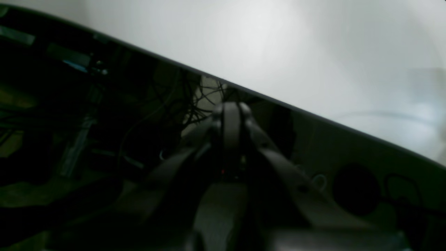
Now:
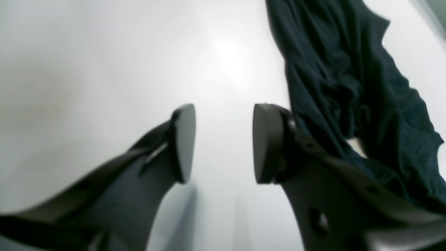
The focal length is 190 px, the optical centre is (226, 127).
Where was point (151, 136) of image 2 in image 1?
on the gripper
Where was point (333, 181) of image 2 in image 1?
on the gripper
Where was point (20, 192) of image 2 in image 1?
out of view
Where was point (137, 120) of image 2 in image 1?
out of view
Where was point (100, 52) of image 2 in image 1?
out of view
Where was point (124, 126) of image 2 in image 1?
out of view
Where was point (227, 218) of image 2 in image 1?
[343, 18]
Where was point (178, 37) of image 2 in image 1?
out of view
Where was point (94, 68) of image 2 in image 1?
out of view
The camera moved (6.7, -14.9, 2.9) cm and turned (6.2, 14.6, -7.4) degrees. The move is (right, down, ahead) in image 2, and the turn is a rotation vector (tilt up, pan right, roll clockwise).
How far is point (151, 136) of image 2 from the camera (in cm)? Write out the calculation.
Match in image 1: it moves with the camera, so can't triangulate
Estimated depth ≈ 8.7 cm
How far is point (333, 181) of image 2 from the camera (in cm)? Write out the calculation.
Match in image 1: it moves with the camera, so can't triangulate
Estimated depth ≈ 6.3 cm
